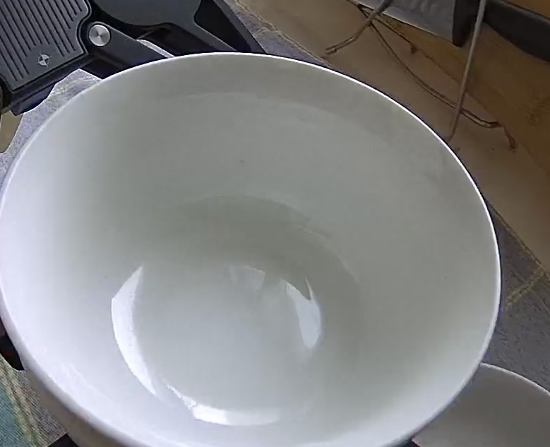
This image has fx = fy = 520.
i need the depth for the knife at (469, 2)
33.7 cm
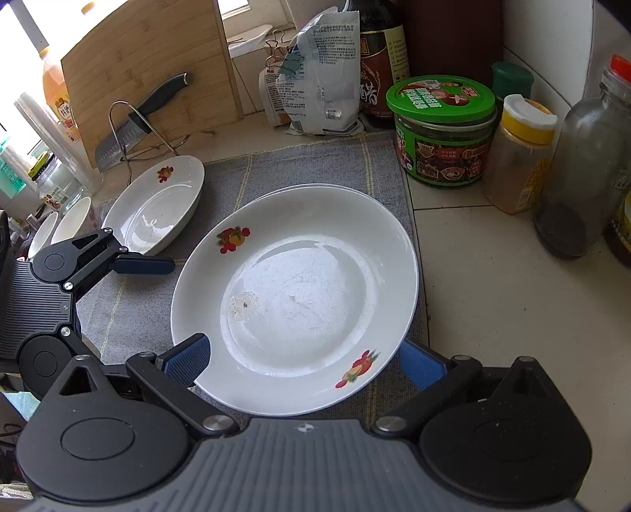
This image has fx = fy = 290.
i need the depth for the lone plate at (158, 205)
36.4 cm
